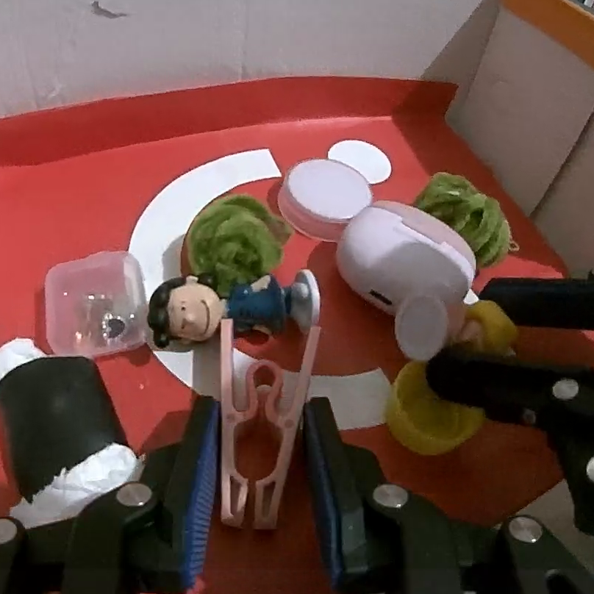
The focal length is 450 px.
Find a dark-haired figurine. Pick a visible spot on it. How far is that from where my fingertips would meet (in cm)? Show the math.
Where the fingertips would meet: at (260, 414), depth ≈ 13.1 cm
Dark-haired figurine: at (188, 309), depth ≈ 13.1 cm
Forward = object depth − fingertip depth = 13.1 − 13.1 = 0.0 cm
Right of the fingertips ≈ -2.1 cm
Down from the fingertips ≈ -3.1 cm
Total distance = √(forward² + right² + down²) = √(0.0² + (-2.1)² + (-3.1)²) = 3.7 cm
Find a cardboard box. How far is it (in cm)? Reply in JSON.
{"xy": [66, 17], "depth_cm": 14.3}
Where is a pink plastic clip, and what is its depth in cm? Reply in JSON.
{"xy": [287, 418], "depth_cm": 11.8}
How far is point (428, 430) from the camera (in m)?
0.125
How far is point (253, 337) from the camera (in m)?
0.150
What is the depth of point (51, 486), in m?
0.093
